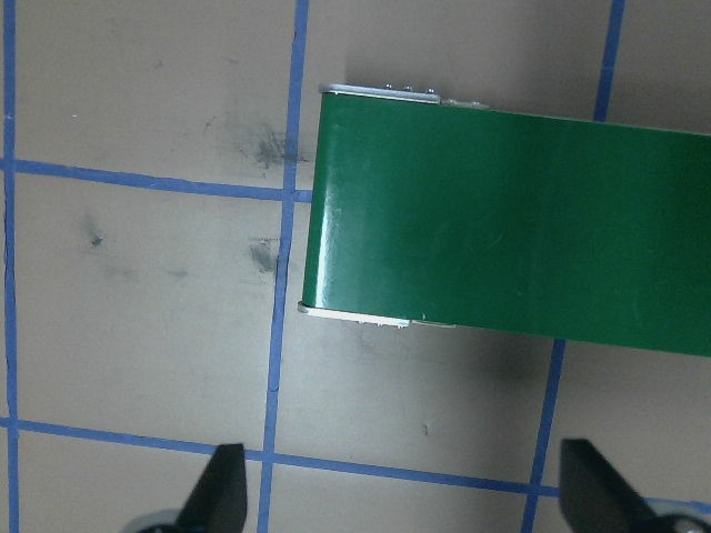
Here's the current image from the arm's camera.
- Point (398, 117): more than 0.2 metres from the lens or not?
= yes
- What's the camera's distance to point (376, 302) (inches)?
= 14.3
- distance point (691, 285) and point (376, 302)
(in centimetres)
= 21.7
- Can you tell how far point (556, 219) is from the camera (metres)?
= 0.350
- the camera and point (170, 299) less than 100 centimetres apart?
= yes
